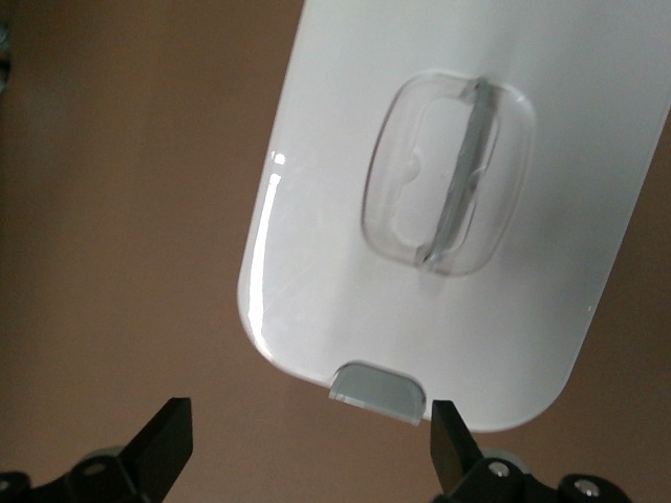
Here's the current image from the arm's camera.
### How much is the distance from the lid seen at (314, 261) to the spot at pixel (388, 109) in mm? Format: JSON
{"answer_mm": 112}

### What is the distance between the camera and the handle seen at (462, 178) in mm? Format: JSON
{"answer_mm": 261}

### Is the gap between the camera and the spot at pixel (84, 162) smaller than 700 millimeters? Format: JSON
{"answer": true}

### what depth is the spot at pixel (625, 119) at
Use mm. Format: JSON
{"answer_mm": 244}

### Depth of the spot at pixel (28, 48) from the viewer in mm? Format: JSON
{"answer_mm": 455}

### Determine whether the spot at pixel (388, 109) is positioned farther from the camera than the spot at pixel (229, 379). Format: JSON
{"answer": false}

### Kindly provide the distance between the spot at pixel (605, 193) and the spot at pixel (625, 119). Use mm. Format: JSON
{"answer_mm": 45}

